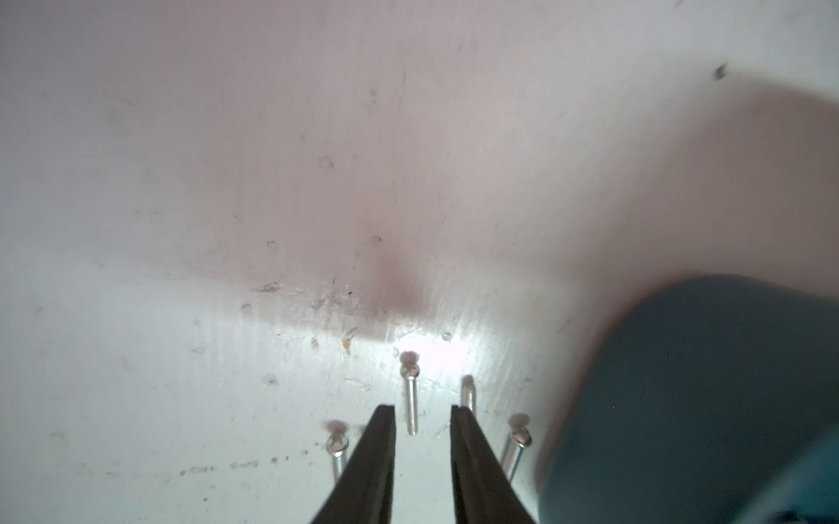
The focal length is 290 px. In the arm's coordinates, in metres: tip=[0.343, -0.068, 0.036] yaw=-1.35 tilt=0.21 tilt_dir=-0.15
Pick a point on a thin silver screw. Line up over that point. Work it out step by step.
Thin silver screw: pixel (409, 372)
Spot straight below the gripper: (415, 368)
Error right in the image ≈ -0.002 m
Error up in the image ≈ -0.002 m
Image right, in the arm's axes = (cos(yaw), sin(yaw)) = (cos(-1.35), sin(-1.35)) = (0.219, -0.976)
Image up, in the arm's axes = (-sin(yaw), cos(yaw)) = (0.976, 0.219)
Move = error right × image right + error up × image up = -0.002 × (0.219, -0.976) + (-0.002) × (0.976, 0.219) = (-0.002, 0.002) m
Target = tip + move = (0.343, -0.068) + (-0.002, 0.002) = (0.341, -0.066) m
Length of the move = √((-0.002)² + 0.002²) = 0.003 m
Lined up before the move (within 0.02 m)? 0.003 < 0.02, so yes
